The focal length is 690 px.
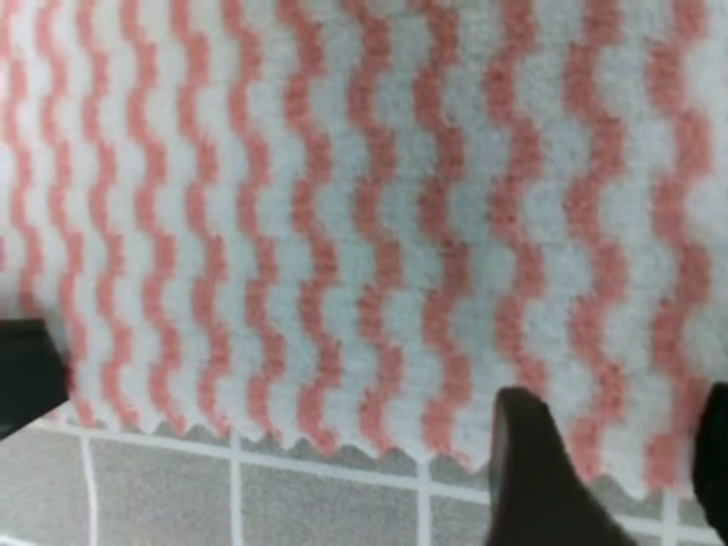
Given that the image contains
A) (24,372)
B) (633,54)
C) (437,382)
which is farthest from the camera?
(24,372)

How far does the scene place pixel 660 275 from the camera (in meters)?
0.12

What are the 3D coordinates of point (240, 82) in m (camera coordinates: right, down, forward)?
(-0.025, -0.047, 0.155)

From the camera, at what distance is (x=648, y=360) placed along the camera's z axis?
0.415ft

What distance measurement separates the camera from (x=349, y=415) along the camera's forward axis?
0.15 m

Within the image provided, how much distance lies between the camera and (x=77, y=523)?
7.70 inches

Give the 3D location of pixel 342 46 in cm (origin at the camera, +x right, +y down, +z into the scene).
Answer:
(-0.2, -5.1, 14.4)

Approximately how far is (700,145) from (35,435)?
18.1 cm

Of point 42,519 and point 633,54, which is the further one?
point 42,519

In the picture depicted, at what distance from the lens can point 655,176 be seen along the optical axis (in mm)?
123

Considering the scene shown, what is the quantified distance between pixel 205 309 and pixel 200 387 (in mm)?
19

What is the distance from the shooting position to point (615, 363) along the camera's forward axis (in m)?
0.13

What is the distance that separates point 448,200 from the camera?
138 mm

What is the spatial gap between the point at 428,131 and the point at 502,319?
1.58 inches

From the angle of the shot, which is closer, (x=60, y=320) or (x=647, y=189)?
(x=647, y=189)

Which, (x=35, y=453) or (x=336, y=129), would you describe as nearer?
(x=336, y=129)

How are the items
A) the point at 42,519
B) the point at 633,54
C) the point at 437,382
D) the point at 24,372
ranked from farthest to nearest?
the point at 42,519
the point at 24,372
the point at 437,382
the point at 633,54

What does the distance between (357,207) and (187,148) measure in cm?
4.6

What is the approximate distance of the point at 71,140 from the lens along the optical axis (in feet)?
0.58

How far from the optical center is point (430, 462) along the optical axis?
0.485ft

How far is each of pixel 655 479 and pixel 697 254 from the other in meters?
0.04

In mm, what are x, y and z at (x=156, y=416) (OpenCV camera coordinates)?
(-50, 32, 177)

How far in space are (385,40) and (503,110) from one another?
29 millimetres
